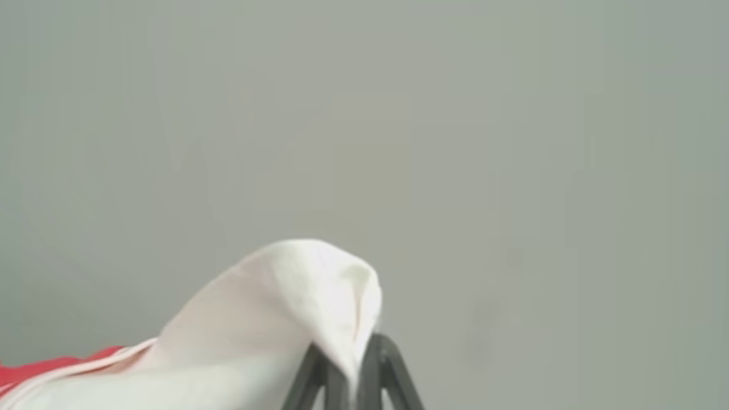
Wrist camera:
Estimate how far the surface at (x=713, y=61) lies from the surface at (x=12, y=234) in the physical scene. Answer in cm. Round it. 61
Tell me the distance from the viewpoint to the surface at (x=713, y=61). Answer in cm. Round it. 39
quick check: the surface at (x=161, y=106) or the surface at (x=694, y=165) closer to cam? surface at (x=694, y=165)
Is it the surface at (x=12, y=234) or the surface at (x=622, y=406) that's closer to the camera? surface at (x=622, y=406)
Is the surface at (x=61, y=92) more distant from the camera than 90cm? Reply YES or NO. NO.
